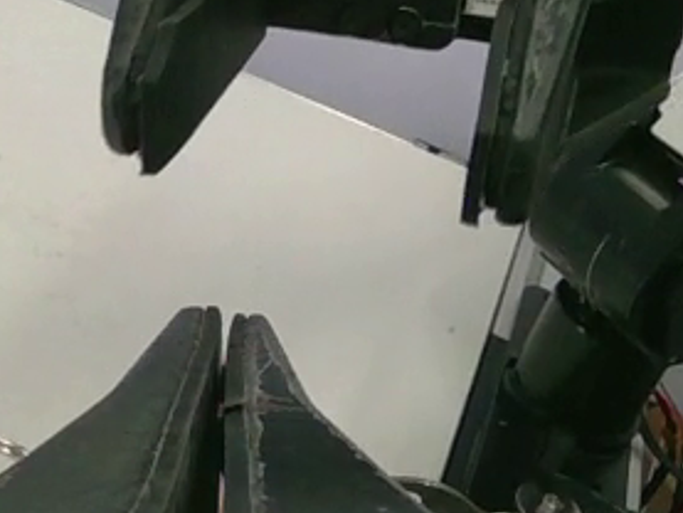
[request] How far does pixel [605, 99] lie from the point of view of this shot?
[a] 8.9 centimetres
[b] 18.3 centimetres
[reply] [b]
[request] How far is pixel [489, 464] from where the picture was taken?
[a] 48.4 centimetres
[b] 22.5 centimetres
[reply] [a]
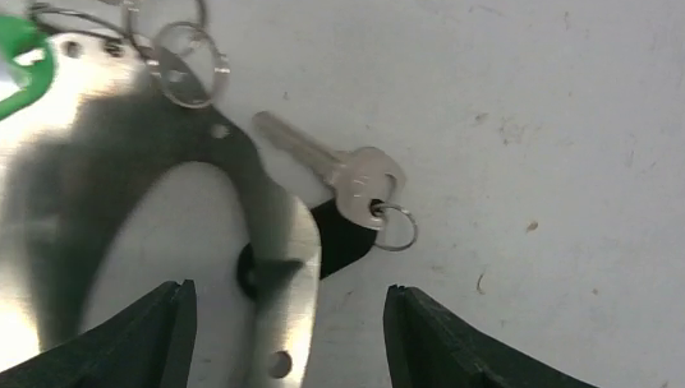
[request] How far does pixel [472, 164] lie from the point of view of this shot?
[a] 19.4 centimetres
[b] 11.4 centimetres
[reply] [a]
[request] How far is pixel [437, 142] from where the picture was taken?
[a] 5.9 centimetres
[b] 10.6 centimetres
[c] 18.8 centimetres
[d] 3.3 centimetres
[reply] [c]
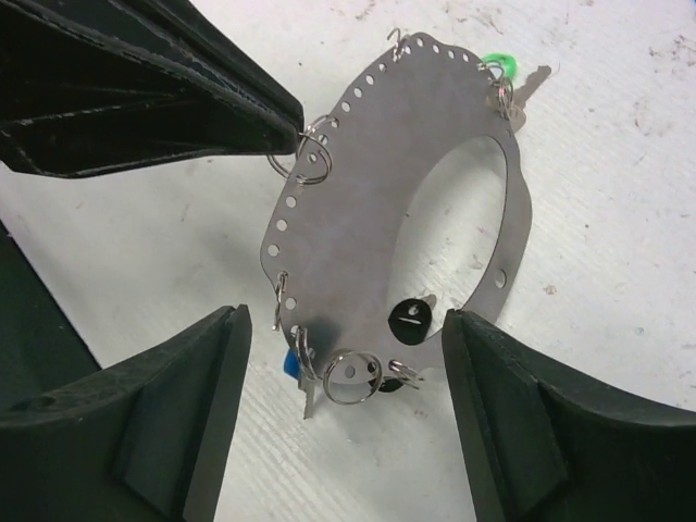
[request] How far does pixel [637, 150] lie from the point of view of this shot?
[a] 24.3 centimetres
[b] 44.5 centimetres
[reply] [a]
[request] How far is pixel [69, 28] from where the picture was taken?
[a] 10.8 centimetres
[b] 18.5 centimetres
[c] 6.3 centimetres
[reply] [a]
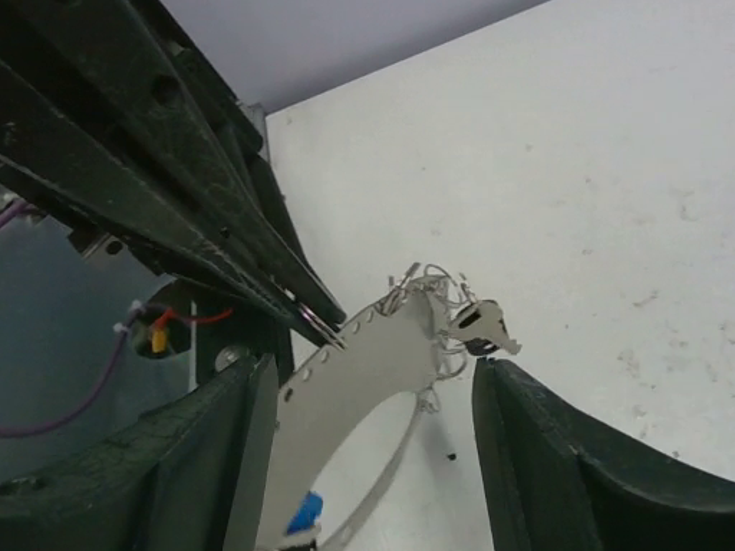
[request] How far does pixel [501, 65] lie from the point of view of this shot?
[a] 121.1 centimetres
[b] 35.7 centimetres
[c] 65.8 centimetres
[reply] [c]
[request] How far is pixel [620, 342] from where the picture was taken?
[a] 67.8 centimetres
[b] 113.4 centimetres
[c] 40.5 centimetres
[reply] [c]
